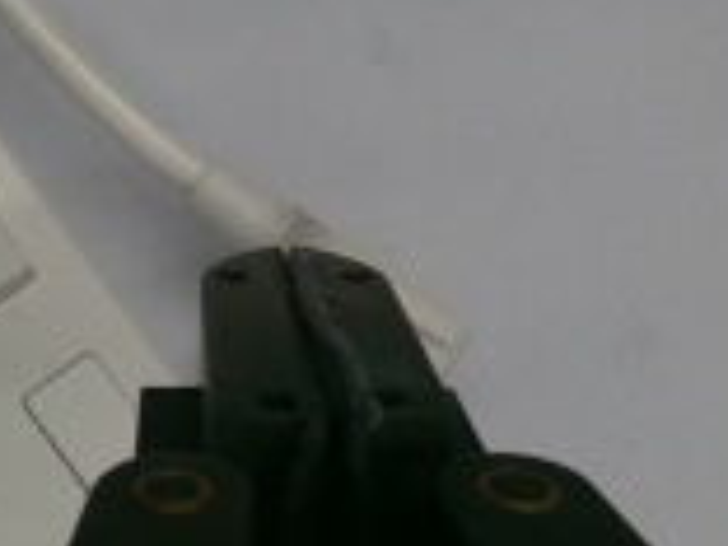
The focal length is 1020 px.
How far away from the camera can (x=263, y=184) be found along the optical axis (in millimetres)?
202

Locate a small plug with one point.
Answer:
[427,315]

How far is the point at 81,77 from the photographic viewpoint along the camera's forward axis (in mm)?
172

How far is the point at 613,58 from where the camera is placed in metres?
0.242

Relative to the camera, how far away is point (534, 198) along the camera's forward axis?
0.738ft

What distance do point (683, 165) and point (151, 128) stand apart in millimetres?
127

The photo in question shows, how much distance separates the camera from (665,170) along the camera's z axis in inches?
9.44

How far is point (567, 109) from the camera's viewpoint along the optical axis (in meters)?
0.234

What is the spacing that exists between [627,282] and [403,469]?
158 millimetres

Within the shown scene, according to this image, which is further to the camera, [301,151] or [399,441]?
[301,151]

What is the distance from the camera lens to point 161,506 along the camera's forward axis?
0.227 feet

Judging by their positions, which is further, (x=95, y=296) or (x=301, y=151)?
(x=301, y=151)

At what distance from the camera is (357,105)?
0.215 m

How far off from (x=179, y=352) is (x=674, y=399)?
0.351ft

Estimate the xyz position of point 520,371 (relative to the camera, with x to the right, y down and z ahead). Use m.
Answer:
(0.031, 0.020, 0.213)

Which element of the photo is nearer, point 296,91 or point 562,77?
point 296,91

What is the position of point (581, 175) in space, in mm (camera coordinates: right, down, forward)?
(46, -21, 231)

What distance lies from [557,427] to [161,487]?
15.2cm
